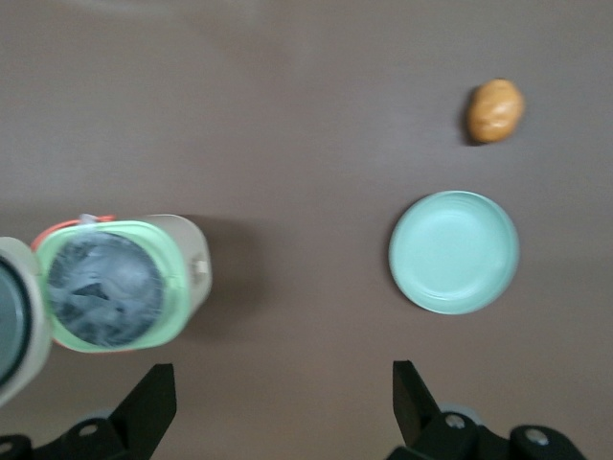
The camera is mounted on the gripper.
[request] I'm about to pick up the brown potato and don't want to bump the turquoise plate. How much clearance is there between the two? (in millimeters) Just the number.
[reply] 76
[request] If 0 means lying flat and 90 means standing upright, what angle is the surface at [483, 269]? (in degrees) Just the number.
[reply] 8
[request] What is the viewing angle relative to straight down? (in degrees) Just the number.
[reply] 8
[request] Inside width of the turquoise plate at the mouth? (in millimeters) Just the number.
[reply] 186
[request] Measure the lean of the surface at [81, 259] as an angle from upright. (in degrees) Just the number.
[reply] 82
